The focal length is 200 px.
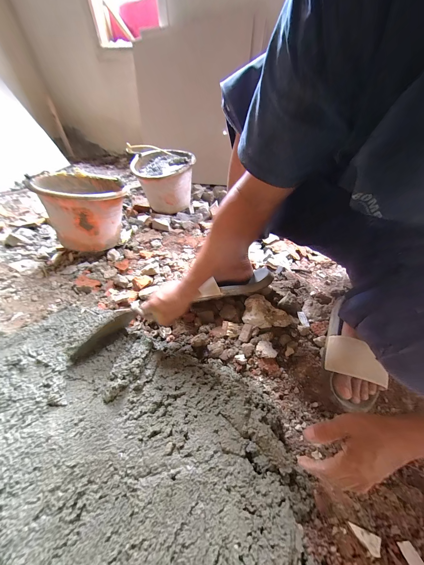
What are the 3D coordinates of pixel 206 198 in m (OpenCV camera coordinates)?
(-0.031, -0.431, 1.044)

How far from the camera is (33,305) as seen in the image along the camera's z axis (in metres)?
0.563

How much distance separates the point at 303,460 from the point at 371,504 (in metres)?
0.132

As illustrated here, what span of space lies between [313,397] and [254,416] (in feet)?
0.446

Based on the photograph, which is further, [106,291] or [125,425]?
[106,291]

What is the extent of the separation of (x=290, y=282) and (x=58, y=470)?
600 mm

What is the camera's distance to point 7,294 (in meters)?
0.585

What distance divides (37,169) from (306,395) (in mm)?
2240

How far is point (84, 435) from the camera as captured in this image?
1.116 feet

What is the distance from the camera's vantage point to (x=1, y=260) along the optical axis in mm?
690

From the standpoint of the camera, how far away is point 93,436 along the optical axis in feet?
1.115

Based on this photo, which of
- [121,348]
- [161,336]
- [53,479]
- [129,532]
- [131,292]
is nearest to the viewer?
[129,532]

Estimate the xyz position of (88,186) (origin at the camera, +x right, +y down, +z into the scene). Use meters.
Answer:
(-0.468, -0.363, 0.768)

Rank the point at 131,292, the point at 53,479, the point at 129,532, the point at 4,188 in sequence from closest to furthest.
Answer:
the point at 129,532
the point at 53,479
the point at 131,292
the point at 4,188

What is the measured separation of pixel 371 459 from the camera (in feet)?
0.811

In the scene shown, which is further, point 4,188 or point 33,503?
point 4,188

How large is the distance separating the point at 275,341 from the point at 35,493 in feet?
1.576

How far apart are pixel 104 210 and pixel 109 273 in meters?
0.190

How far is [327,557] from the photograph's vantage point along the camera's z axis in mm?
276

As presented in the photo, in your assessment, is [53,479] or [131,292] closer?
[53,479]

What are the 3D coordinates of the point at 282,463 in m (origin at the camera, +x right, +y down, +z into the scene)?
(0.107, 0.278, 0.312)

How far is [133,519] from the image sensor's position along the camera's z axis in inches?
10.99

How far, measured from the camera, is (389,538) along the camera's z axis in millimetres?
282
